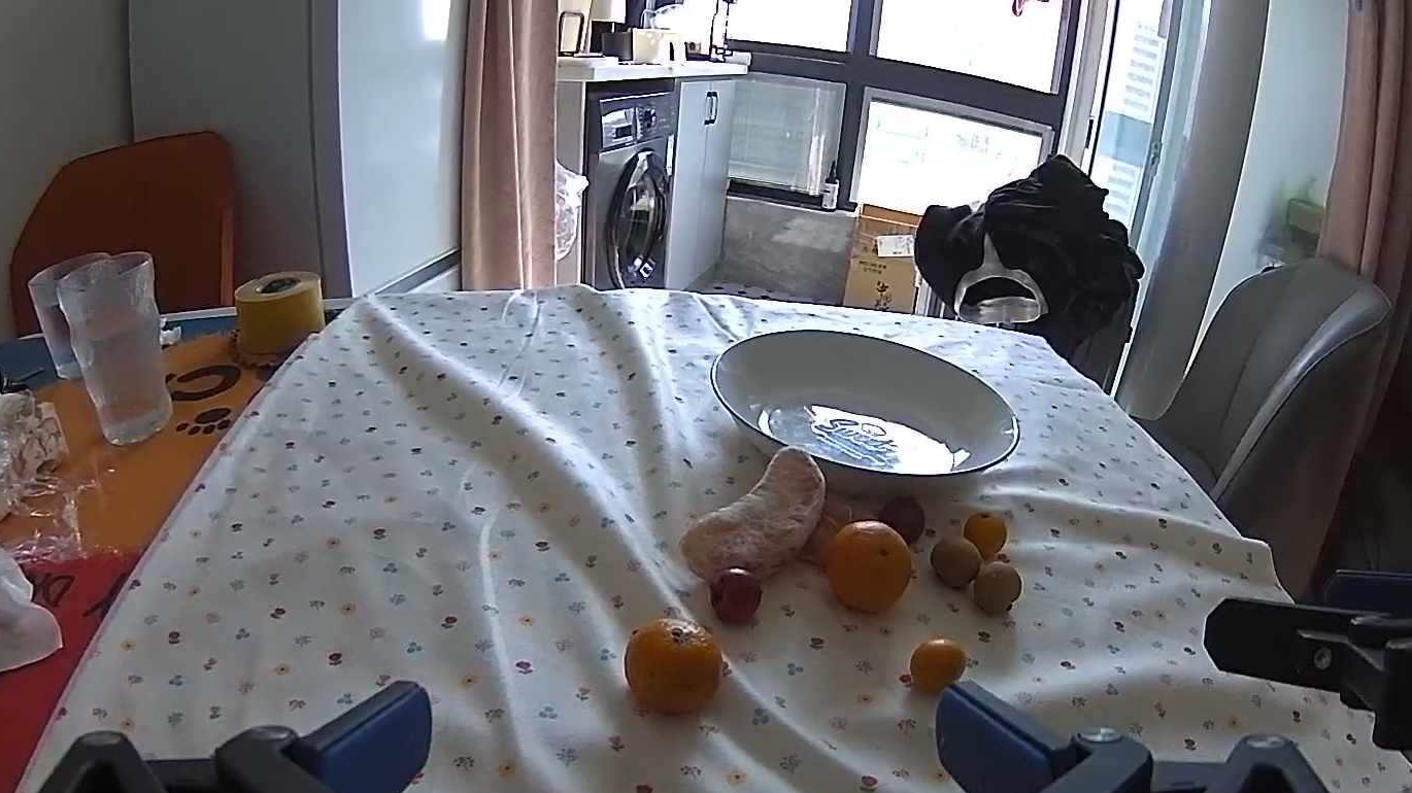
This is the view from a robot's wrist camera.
Input: Left or right: in which direction does the yellow tape roll need to move to be horizontally centred, with the camera kept still?
Output: right
Input: Is the mandarin less than 2 cm wide?
Output: nope
Input: For the red fruit at (x=736, y=594), the stationary target, which direction must the yellow tape roll be moved horizontally in the image?
Output: right
Input: quick depth q: does the empty white bowl at (x=868, y=416) need to go farther from the cam or closer to the cam to get to the red fruit at (x=736, y=594)?
Output: closer
Input: Moving the small kumquat toward the yellow tape roll: is that a move to the left or to the right in this view?
Output: left
Input: Toward the peeled pomelo segment in the image: is the mandarin moved up or down?
Output: up
Input: To be at the mandarin, must the yellow tape roll go farther from the camera or closer to it?
Output: closer
